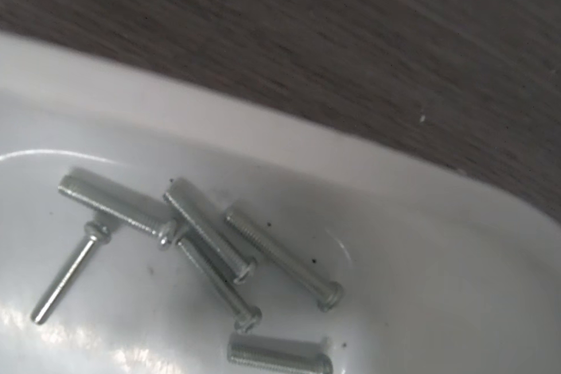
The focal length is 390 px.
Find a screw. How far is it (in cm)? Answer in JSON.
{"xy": [328, 292], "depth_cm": 12.3}
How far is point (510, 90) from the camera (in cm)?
12.1
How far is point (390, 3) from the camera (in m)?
0.111
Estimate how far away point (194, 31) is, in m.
0.105
